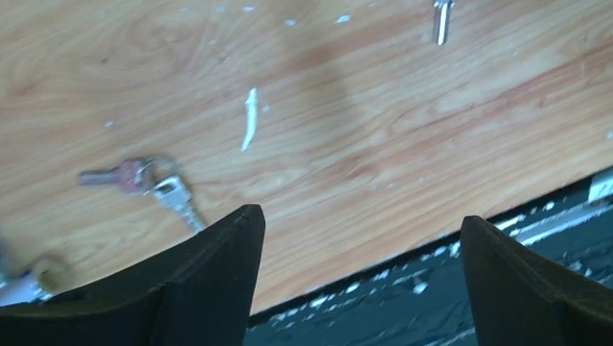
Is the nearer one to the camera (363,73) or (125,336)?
(125,336)

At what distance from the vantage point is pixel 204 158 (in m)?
0.25

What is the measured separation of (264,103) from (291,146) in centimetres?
2.7

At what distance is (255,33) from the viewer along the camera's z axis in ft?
0.75

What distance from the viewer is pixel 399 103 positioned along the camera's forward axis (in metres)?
0.24

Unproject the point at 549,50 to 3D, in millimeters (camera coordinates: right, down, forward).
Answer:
(128, -65, 222)

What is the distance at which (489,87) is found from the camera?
231mm

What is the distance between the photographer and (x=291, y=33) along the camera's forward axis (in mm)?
227

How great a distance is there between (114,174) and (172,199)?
0.03 m

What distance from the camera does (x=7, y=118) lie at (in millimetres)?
251

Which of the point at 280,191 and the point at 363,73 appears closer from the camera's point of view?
the point at 363,73

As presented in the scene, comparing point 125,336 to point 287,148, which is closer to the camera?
point 125,336

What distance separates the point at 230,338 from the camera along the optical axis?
0.388 feet

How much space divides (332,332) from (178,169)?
0.14 meters

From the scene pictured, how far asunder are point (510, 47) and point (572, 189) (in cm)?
9.6

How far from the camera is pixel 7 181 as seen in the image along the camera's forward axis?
263mm

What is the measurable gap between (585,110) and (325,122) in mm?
145

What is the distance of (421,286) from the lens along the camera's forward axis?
27.7 centimetres

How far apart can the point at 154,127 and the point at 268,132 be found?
60 millimetres

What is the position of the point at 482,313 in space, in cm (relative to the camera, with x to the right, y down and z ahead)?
(4.7, 3.7, 11.4)

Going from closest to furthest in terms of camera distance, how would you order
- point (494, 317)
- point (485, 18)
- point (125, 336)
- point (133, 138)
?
point (125, 336), point (494, 317), point (485, 18), point (133, 138)

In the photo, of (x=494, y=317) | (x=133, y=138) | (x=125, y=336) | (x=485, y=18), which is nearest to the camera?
(x=125, y=336)

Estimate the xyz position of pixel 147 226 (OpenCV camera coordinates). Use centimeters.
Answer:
(-8.9, 3.1, 26.9)
